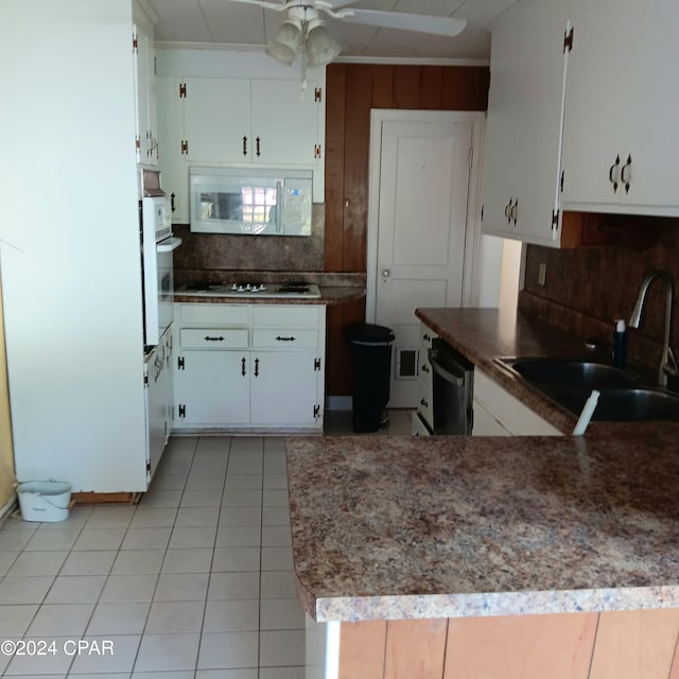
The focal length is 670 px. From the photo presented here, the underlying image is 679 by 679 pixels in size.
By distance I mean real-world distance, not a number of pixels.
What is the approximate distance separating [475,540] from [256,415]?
3.20 meters

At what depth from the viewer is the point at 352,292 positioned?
447 centimetres

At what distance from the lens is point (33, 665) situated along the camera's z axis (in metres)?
2.21

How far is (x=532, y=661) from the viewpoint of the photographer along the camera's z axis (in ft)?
3.85

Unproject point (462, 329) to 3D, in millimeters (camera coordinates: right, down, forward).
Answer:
(581, -48, 3189)

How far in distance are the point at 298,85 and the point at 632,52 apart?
2.58 meters

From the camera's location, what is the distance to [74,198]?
3.06m

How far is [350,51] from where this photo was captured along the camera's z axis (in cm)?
426

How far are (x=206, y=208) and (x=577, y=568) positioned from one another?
3766 mm

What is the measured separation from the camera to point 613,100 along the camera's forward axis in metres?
2.20

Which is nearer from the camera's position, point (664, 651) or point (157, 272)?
point (664, 651)

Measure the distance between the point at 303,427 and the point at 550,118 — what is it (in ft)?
7.89

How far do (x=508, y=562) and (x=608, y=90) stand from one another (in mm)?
1769

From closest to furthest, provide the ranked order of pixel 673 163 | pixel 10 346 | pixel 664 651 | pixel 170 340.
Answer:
1. pixel 664 651
2. pixel 673 163
3. pixel 10 346
4. pixel 170 340

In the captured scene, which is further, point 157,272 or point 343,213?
point 343,213

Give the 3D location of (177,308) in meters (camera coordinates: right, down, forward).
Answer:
(-0.99, -0.19, 4.11)

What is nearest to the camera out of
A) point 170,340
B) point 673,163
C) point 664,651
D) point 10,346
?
point 664,651

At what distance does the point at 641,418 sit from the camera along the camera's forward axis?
2.18 meters

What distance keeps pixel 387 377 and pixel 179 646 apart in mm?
2466

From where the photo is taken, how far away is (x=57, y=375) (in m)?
3.20

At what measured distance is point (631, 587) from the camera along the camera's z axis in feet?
3.38

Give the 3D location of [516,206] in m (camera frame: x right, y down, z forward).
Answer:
(0.82, -0.62, 3.11)

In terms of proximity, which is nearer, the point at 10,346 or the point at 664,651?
the point at 664,651
